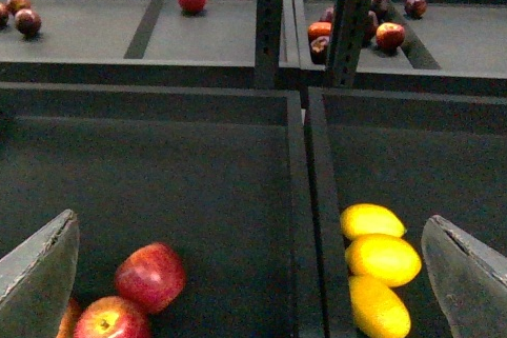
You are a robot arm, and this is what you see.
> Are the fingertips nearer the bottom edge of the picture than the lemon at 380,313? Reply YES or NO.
NO
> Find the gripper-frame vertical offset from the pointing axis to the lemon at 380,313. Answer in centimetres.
33.0 centimetres down
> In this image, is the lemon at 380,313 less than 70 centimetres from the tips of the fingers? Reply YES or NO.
YES
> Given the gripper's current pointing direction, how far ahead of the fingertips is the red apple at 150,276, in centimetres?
26.5 centimetres
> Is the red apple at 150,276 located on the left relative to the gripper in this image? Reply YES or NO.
YES
